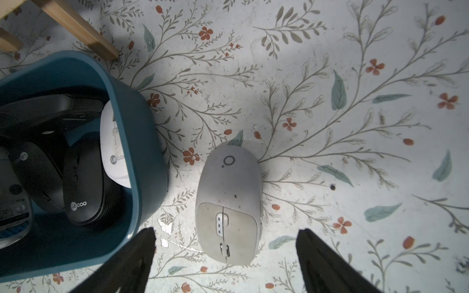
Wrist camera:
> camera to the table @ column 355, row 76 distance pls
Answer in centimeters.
roughly 15.4 cm
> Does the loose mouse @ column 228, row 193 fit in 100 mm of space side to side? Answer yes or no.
yes
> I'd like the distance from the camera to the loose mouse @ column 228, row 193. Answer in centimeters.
roughly 14.1 cm
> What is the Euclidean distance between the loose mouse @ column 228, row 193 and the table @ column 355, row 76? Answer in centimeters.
roughly 15.5 cm
